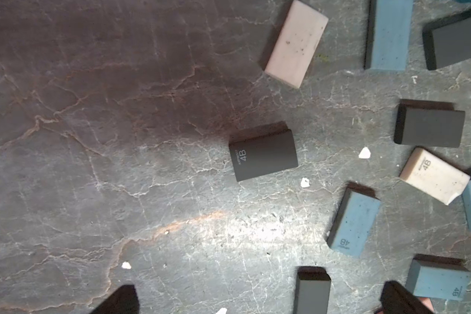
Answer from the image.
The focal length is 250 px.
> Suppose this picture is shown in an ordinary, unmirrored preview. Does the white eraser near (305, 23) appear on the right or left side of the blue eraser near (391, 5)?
Left.
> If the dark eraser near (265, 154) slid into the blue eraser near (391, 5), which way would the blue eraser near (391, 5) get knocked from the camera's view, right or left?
Right.
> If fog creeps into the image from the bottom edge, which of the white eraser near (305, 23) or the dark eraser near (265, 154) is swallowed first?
The dark eraser.
